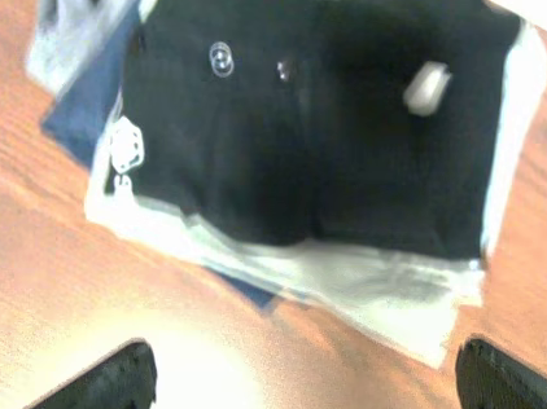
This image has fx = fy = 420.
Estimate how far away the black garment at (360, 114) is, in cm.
24.9
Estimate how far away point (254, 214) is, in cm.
25.2
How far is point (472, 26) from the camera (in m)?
0.248
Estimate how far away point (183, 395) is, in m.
0.294
